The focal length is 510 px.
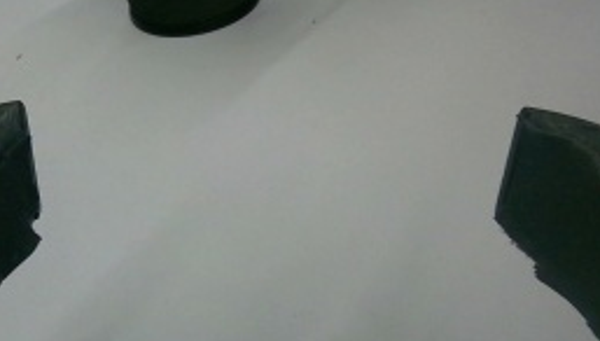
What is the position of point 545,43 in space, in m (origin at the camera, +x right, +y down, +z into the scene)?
(0.116, -0.061, 0.257)

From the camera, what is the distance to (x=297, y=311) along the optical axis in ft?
0.538

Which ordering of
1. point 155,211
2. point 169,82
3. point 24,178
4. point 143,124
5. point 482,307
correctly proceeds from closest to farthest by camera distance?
point 24,178 → point 482,307 → point 155,211 → point 143,124 → point 169,82

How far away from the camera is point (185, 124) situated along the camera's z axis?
23.0cm

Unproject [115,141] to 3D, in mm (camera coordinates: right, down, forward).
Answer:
(-85, -13, 225)

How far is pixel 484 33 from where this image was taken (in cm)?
26.6

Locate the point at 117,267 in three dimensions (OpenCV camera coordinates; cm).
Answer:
(-6.6, 3.5, 17.8)

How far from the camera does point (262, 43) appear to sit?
0.898 feet

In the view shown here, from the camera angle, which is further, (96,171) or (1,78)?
(1,78)

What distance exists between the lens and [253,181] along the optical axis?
0.204 meters

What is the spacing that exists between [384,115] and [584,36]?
113 mm

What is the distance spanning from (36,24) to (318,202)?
0.787 ft

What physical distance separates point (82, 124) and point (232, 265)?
0.374 feet

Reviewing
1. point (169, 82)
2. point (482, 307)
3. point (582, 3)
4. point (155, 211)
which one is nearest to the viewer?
point (482, 307)

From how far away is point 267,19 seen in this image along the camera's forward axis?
0.290m

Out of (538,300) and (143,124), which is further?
(143,124)

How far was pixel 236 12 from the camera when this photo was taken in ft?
0.956

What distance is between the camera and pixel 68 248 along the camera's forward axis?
18.4cm

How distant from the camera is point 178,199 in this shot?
0.651ft

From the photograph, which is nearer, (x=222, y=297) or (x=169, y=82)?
(x=222, y=297)

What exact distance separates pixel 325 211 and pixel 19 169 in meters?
0.129

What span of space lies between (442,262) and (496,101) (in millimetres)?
89
